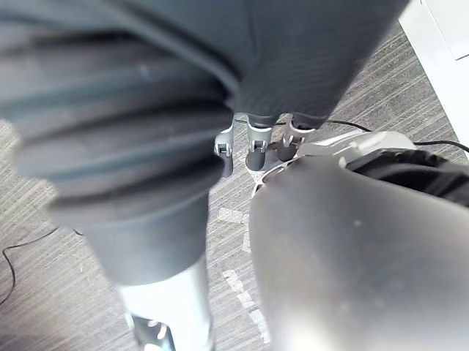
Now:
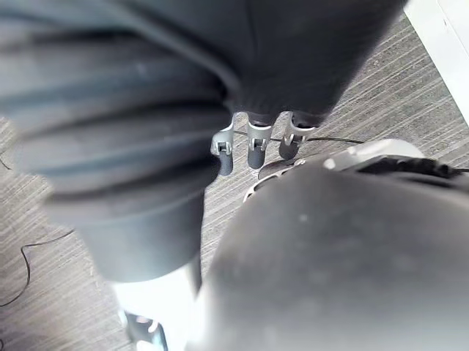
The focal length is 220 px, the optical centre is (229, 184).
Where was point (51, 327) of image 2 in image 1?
[44, 327]
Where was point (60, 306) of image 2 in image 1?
[51, 304]
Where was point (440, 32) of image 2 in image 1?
[415, 11]
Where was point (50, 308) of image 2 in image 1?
[41, 308]
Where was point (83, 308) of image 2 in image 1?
[76, 304]
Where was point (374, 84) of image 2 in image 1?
hidden
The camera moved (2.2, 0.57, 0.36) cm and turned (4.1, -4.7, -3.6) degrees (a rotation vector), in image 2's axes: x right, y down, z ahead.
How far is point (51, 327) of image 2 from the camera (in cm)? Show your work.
In image 1: (44, 327)
Lens distortion: small
With the camera's turn undone = (44, 327) rotated by (-4.1, 4.7, 3.6) degrees = (57, 329)
Parallax in x = 57 − 51 = 6 px, too small to triangulate
Depth ≈ 102.1 cm
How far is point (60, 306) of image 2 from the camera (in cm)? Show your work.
In image 1: (51, 304)
Lens distortion: small
With the camera's turn undone = (51, 304) rotated by (-4.1, 4.7, 3.6) degrees = (66, 306)
Parallax in x = 66 − 60 = 6 px, too small to triangulate
Depth ≈ 97.1 cm
